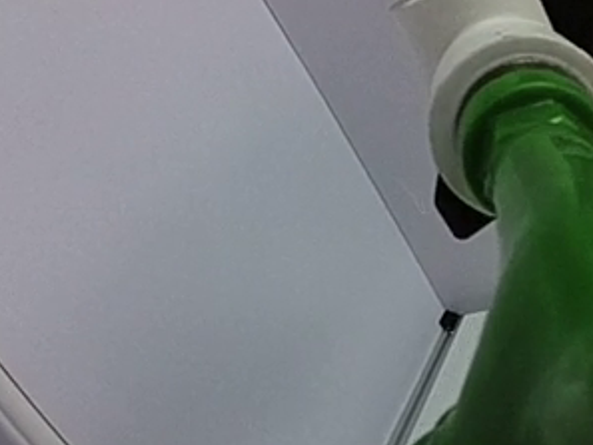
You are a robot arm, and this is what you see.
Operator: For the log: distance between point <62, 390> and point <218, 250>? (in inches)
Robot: 9.4 inches
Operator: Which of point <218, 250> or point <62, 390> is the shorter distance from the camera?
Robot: point <62, 390>
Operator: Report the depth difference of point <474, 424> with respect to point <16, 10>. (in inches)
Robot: -20.6 inches
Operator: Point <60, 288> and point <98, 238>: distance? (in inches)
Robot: 2.5 inches
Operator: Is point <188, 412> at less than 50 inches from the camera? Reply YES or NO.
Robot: YES
